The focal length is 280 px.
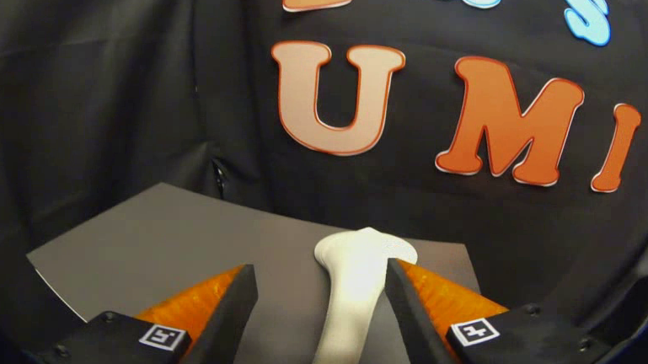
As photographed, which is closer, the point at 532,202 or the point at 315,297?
the point at 315,297

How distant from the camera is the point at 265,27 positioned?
60.6 centimetres

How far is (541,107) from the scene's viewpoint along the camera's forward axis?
1.611 feet

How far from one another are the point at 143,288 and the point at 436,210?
67.7 cm

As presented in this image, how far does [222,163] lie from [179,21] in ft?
1.732

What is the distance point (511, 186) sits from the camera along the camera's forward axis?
597 mm

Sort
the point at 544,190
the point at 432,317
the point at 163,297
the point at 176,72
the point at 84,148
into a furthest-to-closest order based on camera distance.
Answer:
the point at 176,72 → the point at 544,190 → the point at 84,148 → the point at 163,297 → the point at 432,317

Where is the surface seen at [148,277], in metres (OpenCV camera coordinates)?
(-0.208, 0.138, 0.264)

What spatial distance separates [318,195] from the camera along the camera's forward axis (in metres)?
0.785

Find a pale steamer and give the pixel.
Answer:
(347, 315)

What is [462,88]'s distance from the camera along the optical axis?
1.793 ft

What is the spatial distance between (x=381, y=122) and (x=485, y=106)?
0.863 feet

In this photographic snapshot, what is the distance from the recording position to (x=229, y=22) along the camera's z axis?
0.614m

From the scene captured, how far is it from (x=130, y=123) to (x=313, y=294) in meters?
0.648

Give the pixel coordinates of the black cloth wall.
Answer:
(70,79)

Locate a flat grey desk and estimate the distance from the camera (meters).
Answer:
(146, 246), 0.318 meters

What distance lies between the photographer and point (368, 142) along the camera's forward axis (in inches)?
26.29

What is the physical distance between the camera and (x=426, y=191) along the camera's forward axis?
2.233ft

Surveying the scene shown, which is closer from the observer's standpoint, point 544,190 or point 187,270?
point 187,270

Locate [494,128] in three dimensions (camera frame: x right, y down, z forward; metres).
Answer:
(0.411, -0.137, 0.562)
